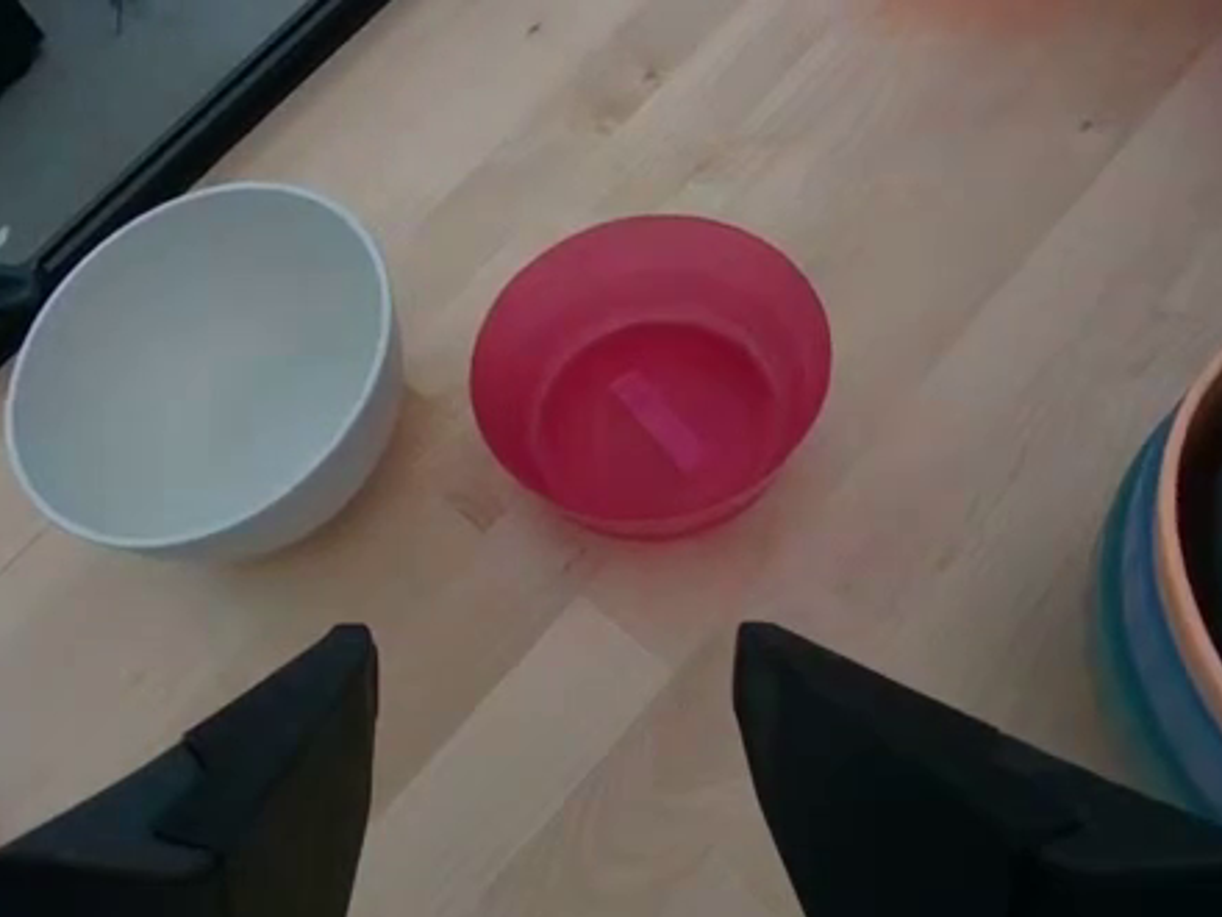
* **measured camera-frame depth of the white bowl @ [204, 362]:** 38.5 cm
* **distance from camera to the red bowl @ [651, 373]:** 34.3 cm
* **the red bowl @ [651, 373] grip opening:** 11.5 cm
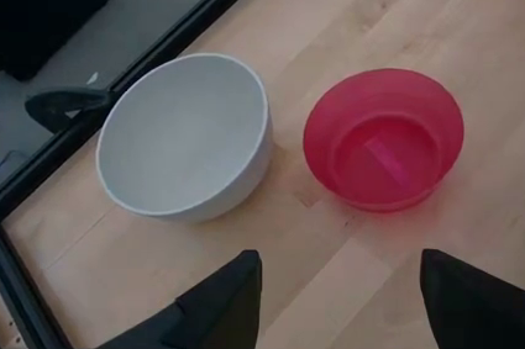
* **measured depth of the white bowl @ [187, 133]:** 38.5 cm
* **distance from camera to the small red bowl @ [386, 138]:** 34.3 cm
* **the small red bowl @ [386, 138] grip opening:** 11.5 cm
